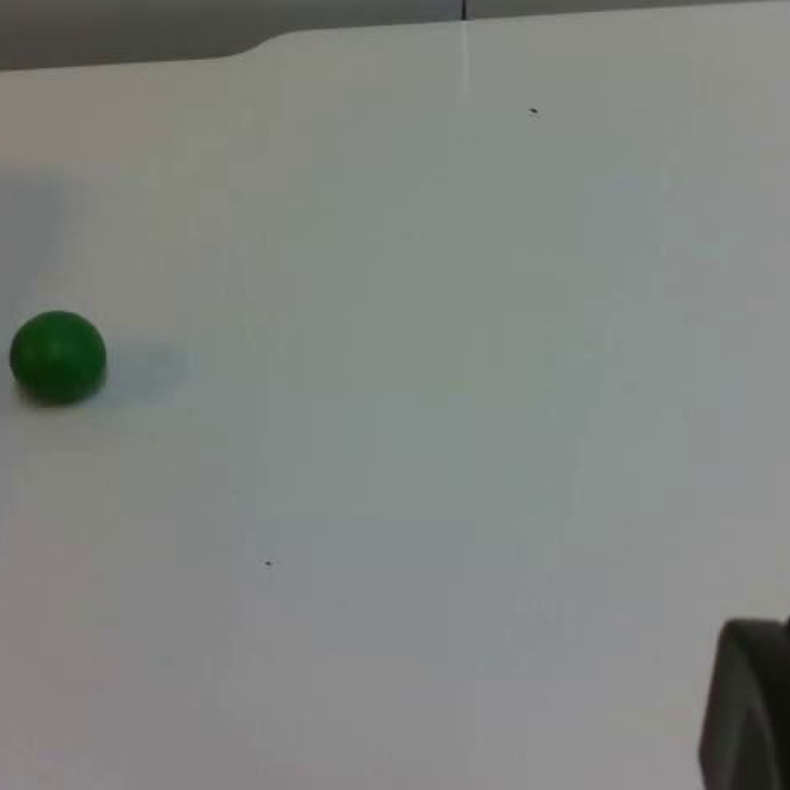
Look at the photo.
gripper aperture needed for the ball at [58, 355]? Somewhere near 1.7 inches.
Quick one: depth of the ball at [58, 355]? Roughly 19.5 inches from the viewpoint.
